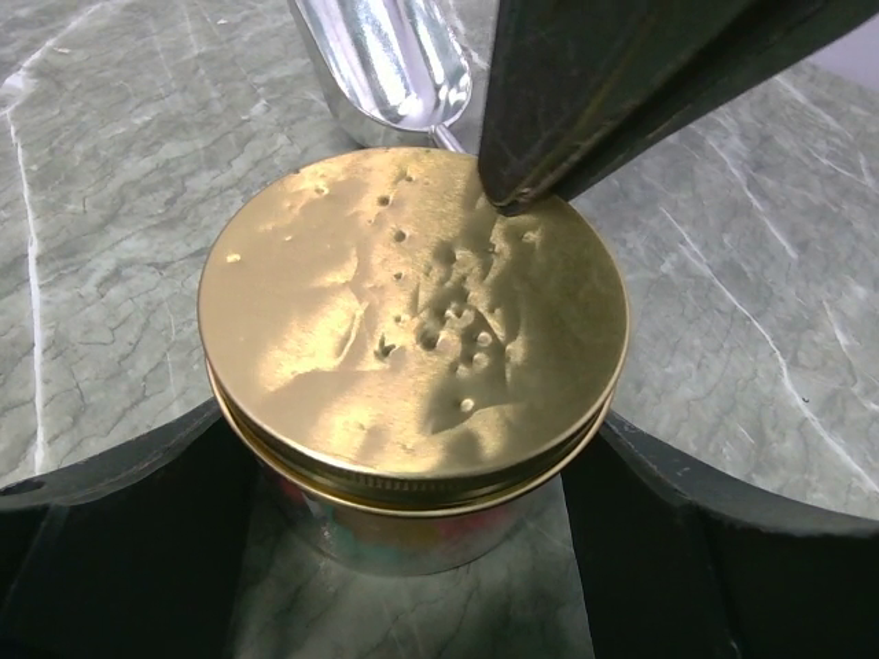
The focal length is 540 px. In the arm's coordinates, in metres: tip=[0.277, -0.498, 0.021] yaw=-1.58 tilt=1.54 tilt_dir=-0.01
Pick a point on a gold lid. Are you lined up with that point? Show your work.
Gold lid: at (416, 343)
Spot straight below the gripper: (416, 396)
Offset right in the picture ≈ -0.004 m
Offset up in the picture ≈ -0.022 m (measured parallel to the ground, though from here the point appears above the landing spot)
Picture right, in the arm's axes = (cos(yaw), sin(yaw)) = (cos(-1.58), sin(-1.58)) = (-0.009, -1.000)
Picture up, in the arm's axes = (-sin(yaw), cos(yaw)) = (1.000, -0.009)
Move = offset right × picture right + offset up × picture up = -0.004 × (-0.009, -1.000) + (-0.022) × (1.000, -0.009) = (-0.022, 0.004) m
Goal = tip + move = (0.277, -0.498) + (-0.022, 0.004) = (0.255, -0.494) m
Length of the move = √((-0.022)² + 0.004²) = 0.022 m
Lined up (within 0.02 m)? 0.022 ≥ 0.02, so no
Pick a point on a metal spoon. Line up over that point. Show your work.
Metal spoon: at (389, 61)
Spot straight below the gripper: (416, 396)
Offset right in the picture ≈ -0.019 m
Offset up in the picture ≈ 0.150 m
Picture right, in the arm's axes = (cos(yaw), sin(yaw)) = (cos(-1.58), sin(-1.58)) = (-0.009, -1.000)
Picture up, in the arm's axes = (-sin(yaw), cos(yaw)) = (1.000, -0.009)
Move = offset right × picture right + offset up × picture up = -0.019 × (-0.009, -1.000) + 0.150 × (1.000, -0.009) = (0.150, 0.018) m
Goal = tip + move = (0.277, -0.498) + (0.150, 0.018) = (0.427, -0.480) m
Length of the move = √(0.150² + 0.018²) = 0.151 m
Lined up already (within 0.02 m)? 0.151 ≥ 0.02, so no
